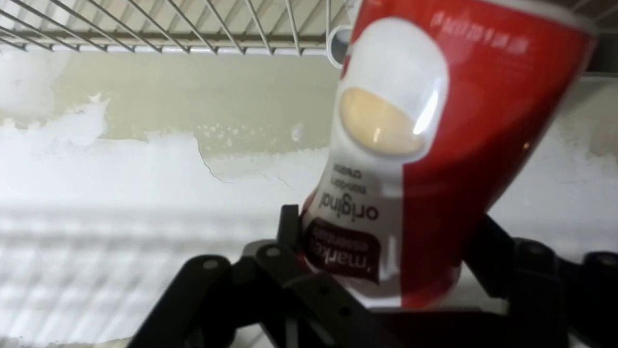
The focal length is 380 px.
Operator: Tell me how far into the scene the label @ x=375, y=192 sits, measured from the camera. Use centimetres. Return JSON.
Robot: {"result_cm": 12.6}
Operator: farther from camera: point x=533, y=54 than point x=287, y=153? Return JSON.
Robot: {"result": false}
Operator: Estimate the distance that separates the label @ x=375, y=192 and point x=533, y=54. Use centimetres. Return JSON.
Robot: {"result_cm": 5.8}
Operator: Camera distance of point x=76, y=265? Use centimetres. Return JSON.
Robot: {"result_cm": 37.5}
